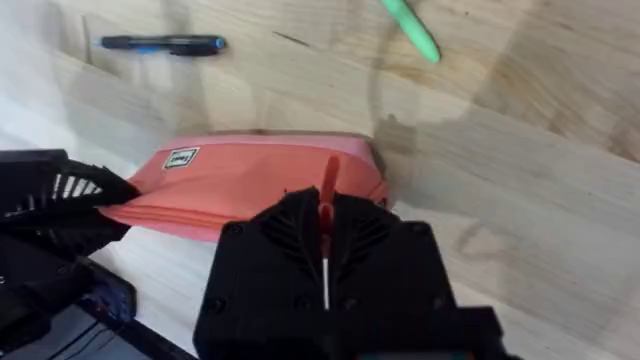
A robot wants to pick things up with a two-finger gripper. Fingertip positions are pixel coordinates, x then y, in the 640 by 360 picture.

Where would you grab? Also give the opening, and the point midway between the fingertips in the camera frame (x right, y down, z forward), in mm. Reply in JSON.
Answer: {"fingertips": [[167, 23], [175, 64]], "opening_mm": 33, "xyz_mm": [-130, -111, 312]}

